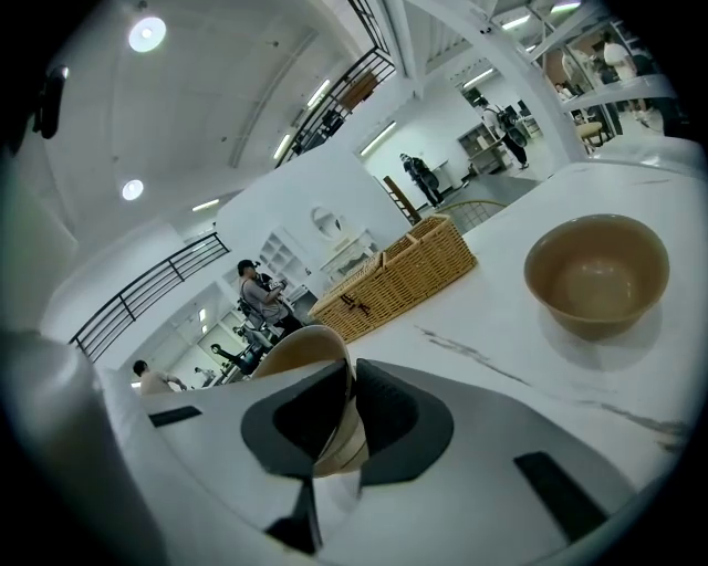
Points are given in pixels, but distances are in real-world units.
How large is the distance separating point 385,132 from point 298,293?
15.040ft

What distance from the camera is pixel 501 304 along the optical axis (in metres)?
0.151

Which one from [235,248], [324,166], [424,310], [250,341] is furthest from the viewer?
[235,248]

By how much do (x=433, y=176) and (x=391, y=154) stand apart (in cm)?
142.6

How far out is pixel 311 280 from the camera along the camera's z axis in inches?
117.75

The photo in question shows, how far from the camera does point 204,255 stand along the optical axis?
3730 millimetres

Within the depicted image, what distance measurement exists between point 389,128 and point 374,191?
9.709 feet

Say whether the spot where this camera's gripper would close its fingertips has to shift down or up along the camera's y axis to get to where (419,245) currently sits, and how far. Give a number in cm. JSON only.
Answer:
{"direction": "up", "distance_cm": 10.5}

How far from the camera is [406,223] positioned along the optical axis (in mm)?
2343

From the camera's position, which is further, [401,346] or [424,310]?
[424,310]

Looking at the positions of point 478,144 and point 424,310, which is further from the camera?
point 478,144

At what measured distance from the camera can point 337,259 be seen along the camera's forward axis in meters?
2.592

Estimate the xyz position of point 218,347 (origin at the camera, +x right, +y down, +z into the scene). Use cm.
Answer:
(-228.3, 113.7, 223.8)

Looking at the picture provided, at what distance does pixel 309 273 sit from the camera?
10.485 feet

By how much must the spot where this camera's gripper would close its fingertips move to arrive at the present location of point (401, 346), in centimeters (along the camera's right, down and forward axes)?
(7.3, 4.1, 11.7)

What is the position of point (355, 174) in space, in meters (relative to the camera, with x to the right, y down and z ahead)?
(0.017, -1.570, 2.230)

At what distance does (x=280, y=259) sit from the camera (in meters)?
3.328

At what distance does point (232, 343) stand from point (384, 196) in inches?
244.13

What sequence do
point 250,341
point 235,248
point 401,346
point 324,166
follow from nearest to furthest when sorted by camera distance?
1. point 401,346
2. point 324,166
3. point 250,341
4. point 235,248

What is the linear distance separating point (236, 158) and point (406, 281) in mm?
8126

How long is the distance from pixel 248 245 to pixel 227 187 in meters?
3.910

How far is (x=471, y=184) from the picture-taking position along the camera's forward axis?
3131mm

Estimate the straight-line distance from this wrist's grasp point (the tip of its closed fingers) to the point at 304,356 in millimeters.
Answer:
43

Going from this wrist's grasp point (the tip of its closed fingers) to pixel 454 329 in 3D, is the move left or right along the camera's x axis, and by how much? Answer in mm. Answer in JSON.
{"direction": "right", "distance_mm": 126}

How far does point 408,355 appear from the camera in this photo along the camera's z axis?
0.199m

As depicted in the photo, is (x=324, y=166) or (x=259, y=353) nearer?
(x=324, y=166)

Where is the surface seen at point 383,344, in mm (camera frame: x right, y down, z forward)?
(46, 103, 256)
